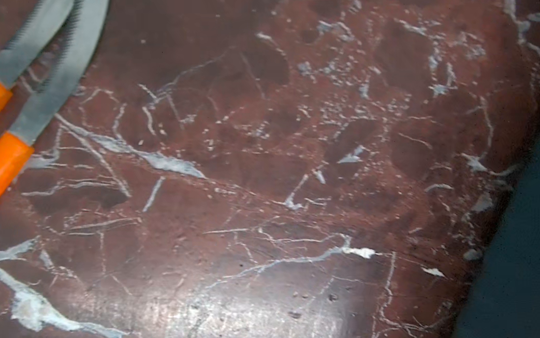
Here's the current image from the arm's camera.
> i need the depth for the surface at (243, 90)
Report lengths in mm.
192 mm
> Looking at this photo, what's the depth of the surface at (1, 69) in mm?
149 mm
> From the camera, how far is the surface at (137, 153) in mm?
180 mm
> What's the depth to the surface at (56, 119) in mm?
165 mm
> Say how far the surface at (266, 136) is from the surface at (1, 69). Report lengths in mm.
139 mm
